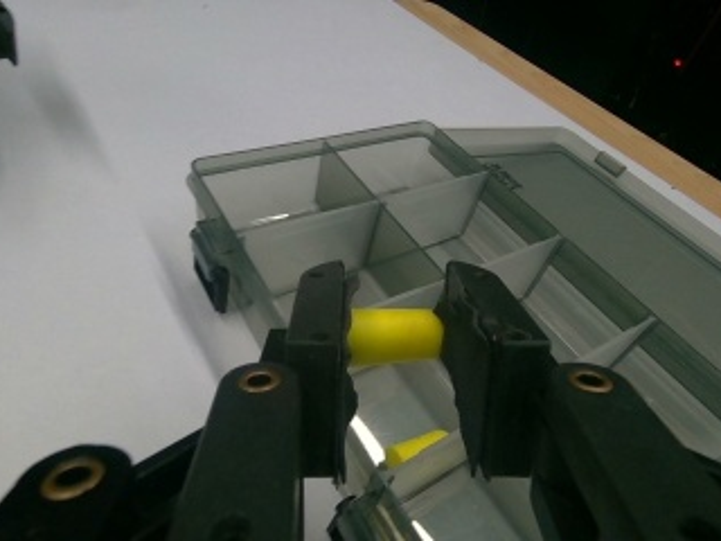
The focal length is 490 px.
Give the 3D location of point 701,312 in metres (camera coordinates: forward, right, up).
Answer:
(0.254, 0.176, -0.022)

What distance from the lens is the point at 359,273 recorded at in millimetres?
230

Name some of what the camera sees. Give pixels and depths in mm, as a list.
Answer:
- small yellow plug (390, 336): 100 mm

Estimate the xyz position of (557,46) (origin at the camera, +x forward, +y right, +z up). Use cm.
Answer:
(136.3, 54.7, 62.3)

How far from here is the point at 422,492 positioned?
16.5 cm

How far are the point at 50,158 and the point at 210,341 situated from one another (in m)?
0.148

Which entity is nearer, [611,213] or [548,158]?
[611,213]

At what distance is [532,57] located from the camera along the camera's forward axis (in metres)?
1.411

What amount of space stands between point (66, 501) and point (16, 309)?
0.170 meters

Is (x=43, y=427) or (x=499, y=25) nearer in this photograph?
(x=43, y=427)

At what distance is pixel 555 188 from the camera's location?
1.016ft

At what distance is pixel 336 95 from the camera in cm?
35.2

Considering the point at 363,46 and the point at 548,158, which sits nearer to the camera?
the point at 548,158

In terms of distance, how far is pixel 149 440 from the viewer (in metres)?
0.161

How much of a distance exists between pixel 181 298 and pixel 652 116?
2011 mm

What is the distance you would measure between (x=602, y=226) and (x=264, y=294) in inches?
8.68

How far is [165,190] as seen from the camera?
25.0 centimetres

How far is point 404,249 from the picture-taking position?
0.654ft
